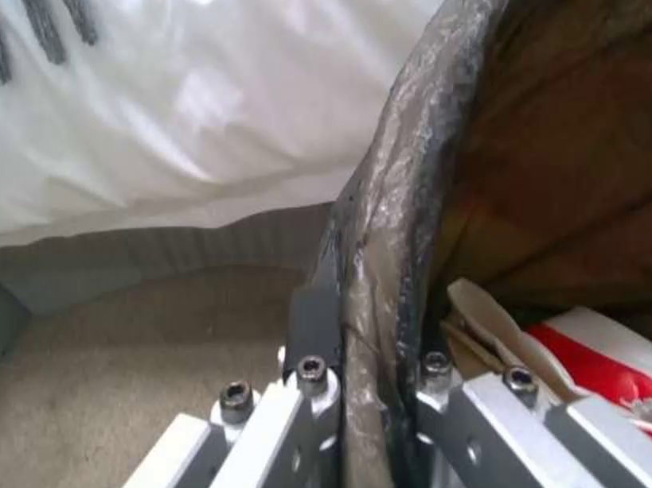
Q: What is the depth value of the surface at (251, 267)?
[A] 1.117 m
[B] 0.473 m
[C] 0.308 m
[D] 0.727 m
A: D
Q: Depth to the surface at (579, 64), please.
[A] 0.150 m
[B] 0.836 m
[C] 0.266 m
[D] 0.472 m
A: A
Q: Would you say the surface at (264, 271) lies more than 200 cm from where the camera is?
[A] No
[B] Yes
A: A
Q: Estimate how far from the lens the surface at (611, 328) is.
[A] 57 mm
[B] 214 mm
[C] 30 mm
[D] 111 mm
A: B
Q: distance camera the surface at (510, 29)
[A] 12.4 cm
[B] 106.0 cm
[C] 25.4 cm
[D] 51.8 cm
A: A
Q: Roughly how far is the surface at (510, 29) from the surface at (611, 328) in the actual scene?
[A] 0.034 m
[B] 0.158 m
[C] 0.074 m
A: B
